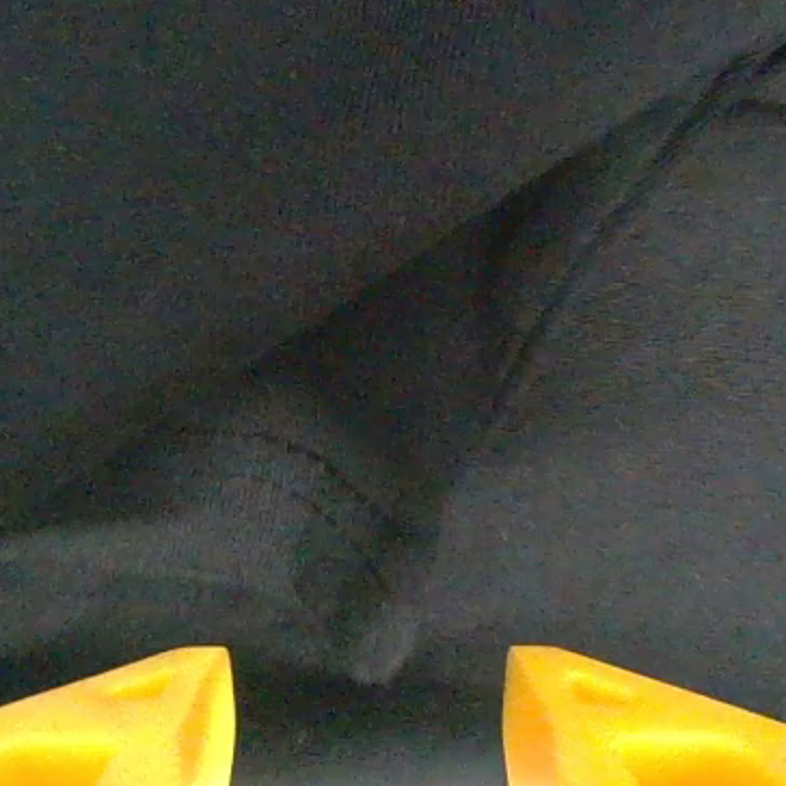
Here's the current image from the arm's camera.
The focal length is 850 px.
**Question:** What is the forward (approach-axis) distance from the jaw tips to the black t-shirt seen at <368, 484> in m? A rough figure will do.
**Answer:** 0.03

**Question:** Gripper pointing at the black t-shirt seen at <368, 484> with under 0.02 metres of offset from its axis?
**Answer:** yes

